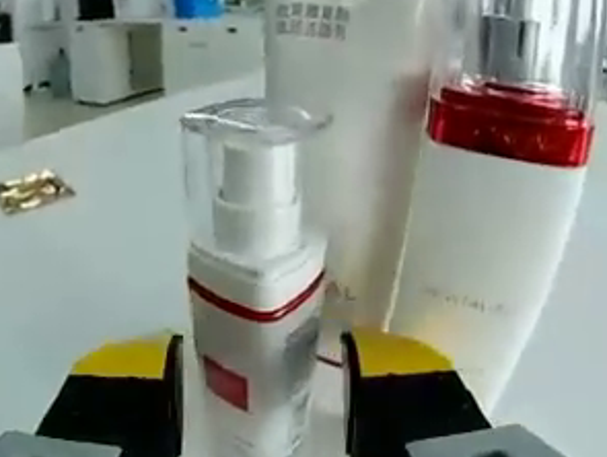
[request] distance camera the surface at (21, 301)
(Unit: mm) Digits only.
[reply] 205
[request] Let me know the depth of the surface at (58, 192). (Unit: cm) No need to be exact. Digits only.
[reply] 32
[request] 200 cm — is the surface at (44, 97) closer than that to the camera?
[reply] No
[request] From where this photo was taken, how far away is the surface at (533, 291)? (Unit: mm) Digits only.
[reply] 93
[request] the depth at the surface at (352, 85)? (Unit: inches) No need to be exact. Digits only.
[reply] 4
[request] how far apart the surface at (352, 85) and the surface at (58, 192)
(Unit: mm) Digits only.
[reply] 304
